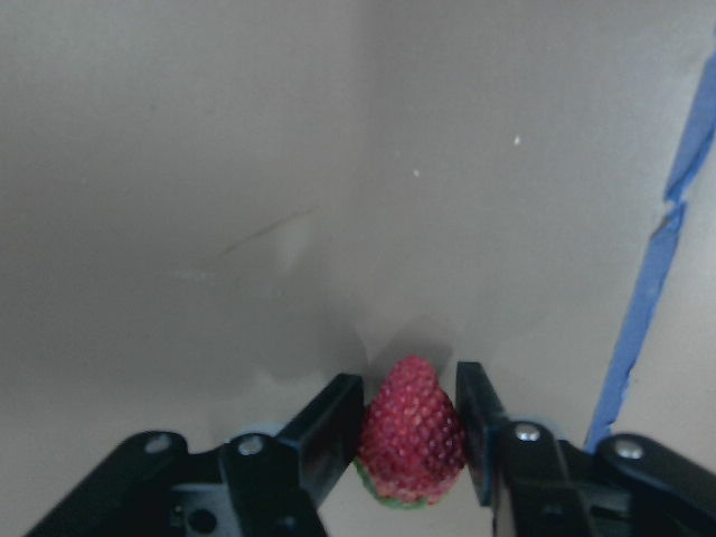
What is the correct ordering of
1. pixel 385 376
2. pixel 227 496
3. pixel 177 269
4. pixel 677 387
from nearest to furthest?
pixel 227 496 → pixel 177 269 → pixel 385 376 → pixel 677 387

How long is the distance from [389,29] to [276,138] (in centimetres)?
3.2

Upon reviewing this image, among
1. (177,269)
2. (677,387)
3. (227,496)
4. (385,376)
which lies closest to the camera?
(227,496)

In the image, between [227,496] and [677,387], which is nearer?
[227,496]

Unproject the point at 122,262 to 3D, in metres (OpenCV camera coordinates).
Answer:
(-0.055, -0.001, 0.118)

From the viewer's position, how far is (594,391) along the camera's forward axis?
0.566 feet

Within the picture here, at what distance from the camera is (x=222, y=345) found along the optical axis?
134 millimetres

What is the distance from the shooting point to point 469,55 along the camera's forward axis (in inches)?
4.34

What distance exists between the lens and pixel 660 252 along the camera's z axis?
0.487 feet

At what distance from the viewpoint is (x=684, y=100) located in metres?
0.126

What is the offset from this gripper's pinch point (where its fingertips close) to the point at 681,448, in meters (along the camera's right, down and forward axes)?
(0.110, 0.031, 0.041)

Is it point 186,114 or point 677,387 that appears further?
point 677,387

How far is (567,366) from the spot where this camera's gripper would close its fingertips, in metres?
0.052

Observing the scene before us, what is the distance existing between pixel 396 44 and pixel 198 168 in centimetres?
4.9

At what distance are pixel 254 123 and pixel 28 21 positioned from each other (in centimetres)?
4.3

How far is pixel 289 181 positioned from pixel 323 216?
1.2cm

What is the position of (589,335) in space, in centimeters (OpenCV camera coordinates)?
(6.8, 2.1, 15.9)

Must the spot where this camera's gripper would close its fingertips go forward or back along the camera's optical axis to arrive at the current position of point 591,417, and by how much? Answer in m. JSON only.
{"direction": "forward", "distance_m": 0.020}

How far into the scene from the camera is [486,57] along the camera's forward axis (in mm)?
111

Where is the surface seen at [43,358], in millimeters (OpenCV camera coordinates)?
(-78, 22, 126)

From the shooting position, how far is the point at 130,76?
0.100m

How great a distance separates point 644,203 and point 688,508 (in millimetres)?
80

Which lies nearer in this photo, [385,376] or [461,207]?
[461,207]

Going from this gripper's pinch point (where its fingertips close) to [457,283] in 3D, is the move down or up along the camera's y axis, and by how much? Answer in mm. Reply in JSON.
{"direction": "up", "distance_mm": 34}

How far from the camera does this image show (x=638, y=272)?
15.1 cm

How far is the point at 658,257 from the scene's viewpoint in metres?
0.149

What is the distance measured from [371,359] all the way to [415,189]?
51mm
